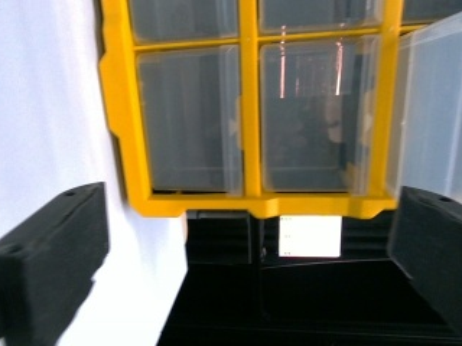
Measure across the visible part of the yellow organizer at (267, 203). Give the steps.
Real span: about 20.9 cm
Opposite edges: (107, 108), (390, 108)
Apparent span = 390 - 107 = 283 px
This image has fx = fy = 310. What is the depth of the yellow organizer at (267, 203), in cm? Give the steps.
Distance from the camera = focal length * real span / apparent span = 310 * 20.9 / 283 = 22.9 cm
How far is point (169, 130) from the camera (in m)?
0.256
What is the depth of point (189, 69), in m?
0.238
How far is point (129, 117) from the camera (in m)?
0.244
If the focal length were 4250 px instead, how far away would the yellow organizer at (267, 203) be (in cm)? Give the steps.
Distance from the camera = focal length * real span / apparent span = 4250 * 20.9 / 283 = 313.9 cm
